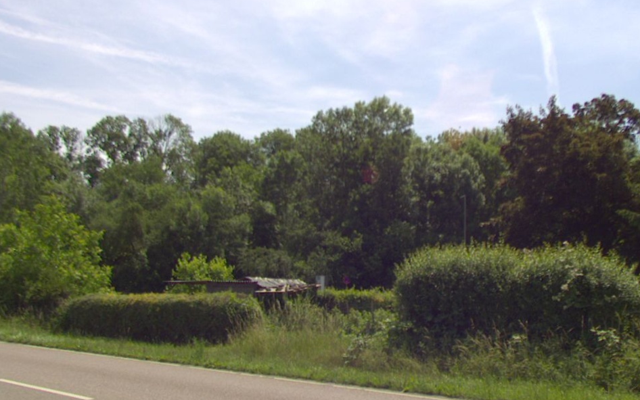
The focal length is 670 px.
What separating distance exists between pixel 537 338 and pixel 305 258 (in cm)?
4684

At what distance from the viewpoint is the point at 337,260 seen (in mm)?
54337

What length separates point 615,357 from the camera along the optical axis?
1036 centimetres

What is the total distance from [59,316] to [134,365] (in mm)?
12408

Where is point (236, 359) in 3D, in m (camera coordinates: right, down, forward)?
(-1.85, 3.47, 14.89)

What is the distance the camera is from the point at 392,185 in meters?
60.8

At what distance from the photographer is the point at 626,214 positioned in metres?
30.1

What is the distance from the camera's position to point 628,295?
35.7 ft

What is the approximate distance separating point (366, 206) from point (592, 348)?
46.7m

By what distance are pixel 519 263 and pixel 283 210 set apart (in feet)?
198

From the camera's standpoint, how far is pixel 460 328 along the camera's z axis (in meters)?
12.9

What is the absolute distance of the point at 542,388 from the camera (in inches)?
376

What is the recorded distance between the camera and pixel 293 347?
15.0 metres

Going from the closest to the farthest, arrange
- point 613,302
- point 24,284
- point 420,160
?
1. point 613,302
2. point 24,284
3. point 420,160

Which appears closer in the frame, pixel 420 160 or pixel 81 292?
pixel 81 292

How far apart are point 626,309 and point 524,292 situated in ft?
5.59

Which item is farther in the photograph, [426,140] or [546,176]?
[426,140]

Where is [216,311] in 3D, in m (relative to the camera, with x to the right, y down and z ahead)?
(-2.82, 2.99, 18.42)

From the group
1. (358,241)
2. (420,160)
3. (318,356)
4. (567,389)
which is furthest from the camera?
(420,160)

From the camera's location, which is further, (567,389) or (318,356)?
(318,356)

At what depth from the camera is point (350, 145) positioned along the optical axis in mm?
64907

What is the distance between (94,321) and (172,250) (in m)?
42.6

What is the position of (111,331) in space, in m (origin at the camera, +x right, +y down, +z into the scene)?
(-6.94, 4.28, 22.55)
